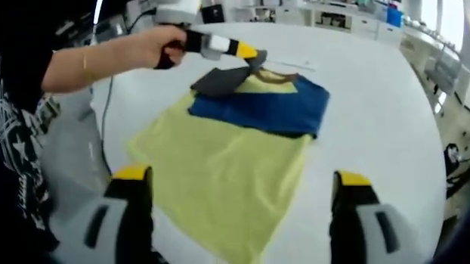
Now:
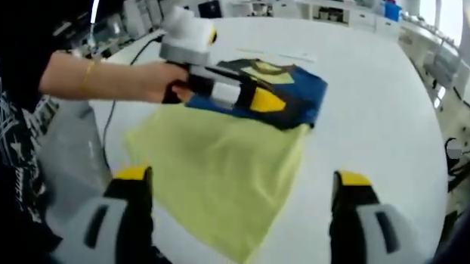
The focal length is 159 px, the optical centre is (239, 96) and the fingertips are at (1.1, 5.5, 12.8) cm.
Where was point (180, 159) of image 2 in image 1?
[183, 165]
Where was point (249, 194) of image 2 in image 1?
[251, 200]
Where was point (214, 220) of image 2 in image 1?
[216, 226]
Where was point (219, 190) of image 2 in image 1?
[221, 197]
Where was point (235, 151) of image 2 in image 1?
[238, 159]
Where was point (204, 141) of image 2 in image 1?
[207, 148]
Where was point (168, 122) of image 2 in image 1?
[170, 128]
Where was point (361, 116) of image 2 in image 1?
[363, 126]
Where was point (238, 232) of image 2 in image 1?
[240, 238]
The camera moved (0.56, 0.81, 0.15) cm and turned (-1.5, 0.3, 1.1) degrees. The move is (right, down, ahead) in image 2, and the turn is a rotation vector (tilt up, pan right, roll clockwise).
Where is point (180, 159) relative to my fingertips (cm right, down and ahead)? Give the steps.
Match in image 1: (183, 165)
Lens distortion: too large to triangulate
Depth ≈ 25.1 cm
Right of the camera ≈ -10.3 cm
Down from the camera ≈ 11.0 cm
Offset = (right, down, depth) - fingertips = (-10.3, 11.0, 25.1) - (1.1, 5.5, 12.8) = (-11.4, 5.5, 12.3) cm
Would the fingertips close on that exact spot? no
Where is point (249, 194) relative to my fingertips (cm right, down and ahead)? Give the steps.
Match in image 1: (251, 200)
Lens distortion: too large to triangulate
Depth ≈ 18.9 cm
Right of the camera ≈ 1.4 cm
Down from the camera ≈ 13.3 cm
Offset = (right, down, depth) - fingertips = (1.4, 13.3, 18.9) - (1.1, 5.5, 12.8) = (0.3, 7.8, 6.1) cm
Would the fingertips close on that exact spot? no
